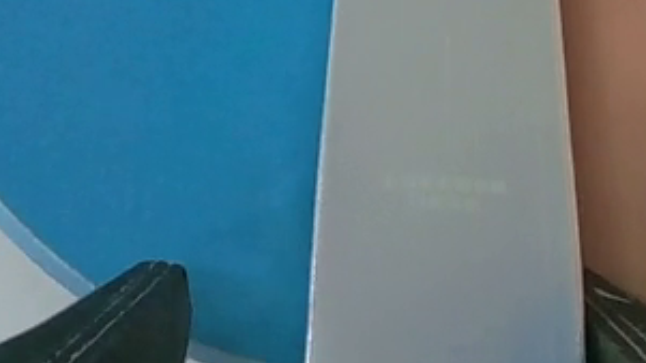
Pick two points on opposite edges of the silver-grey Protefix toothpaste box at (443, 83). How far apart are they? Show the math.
Actual size ≈ 3.7 cm
Endpoints: (327, 83), (563, 83)
Size in the image = 563 − 327 = 236 px
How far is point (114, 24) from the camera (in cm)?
17.0
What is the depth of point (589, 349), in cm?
11.5
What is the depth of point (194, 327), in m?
0.152
